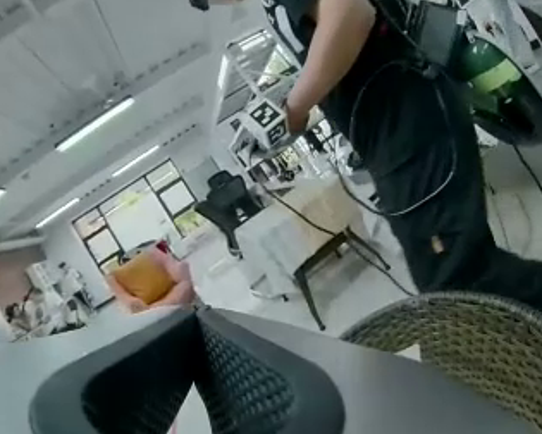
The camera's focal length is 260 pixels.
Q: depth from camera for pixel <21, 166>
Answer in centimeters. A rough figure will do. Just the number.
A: 224
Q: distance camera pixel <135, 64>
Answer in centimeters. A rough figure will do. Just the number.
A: 235
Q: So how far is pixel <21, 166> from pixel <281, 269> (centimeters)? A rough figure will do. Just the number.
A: 335
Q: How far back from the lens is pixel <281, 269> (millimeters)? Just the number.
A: 1217
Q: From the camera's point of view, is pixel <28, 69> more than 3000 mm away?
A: no
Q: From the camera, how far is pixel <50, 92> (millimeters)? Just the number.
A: 1767
